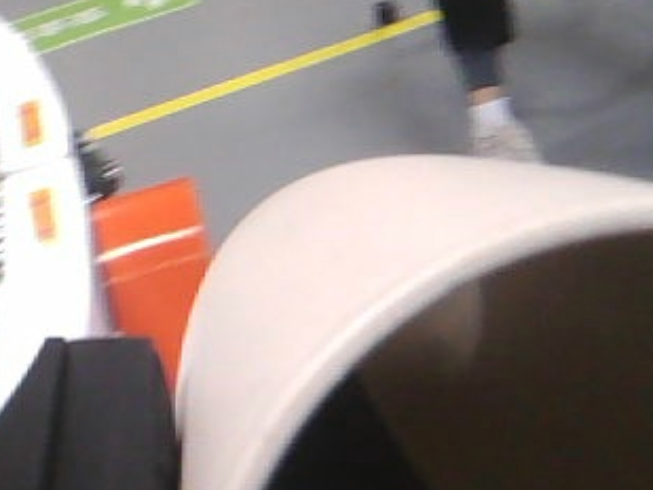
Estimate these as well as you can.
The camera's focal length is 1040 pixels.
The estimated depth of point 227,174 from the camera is 7.4 feet.
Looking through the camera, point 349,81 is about 8.2 feet away.
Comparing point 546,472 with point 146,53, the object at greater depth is point 146,53.
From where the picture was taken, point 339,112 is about 7.8 feet away.
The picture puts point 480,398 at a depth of 0.6 feet.
